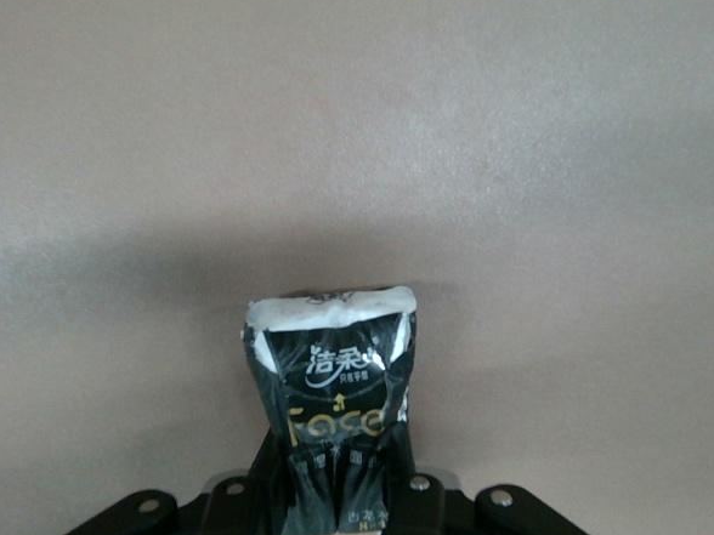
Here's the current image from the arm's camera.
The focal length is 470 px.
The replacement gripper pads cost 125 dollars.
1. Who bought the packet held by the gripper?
The photo can't show who bought the packet.
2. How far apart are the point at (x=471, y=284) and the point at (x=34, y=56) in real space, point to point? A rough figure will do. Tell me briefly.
That's roughly 16 cm.
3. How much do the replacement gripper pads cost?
The replacement gripper pads cost 125 dollars.
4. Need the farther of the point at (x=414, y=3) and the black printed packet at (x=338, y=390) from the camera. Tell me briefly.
The point at (x=414, y=3) lies farther out.
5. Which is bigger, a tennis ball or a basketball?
A basketball is bigger than a tennis ball.
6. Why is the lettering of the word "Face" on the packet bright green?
The word "Face" on the packet is gold or yellowish, not bright green.
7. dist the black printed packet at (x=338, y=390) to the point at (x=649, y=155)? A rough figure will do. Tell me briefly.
That's roughly 13 cm.
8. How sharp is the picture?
Somewhat soft and grainy
